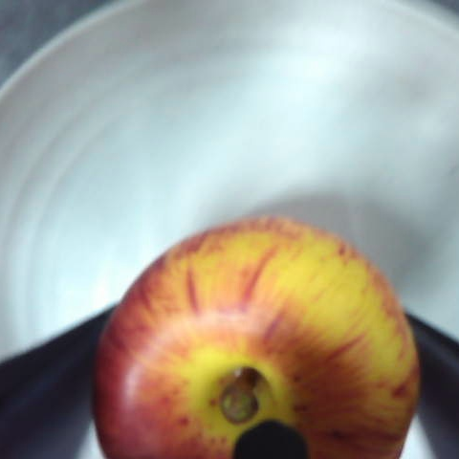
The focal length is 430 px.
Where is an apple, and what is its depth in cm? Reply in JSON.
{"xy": [257, 336], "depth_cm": 7.5}
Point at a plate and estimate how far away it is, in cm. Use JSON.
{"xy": [239, 125], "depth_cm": 14.0}
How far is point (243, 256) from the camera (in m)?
0.080
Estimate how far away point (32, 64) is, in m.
0.140
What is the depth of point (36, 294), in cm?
15.0
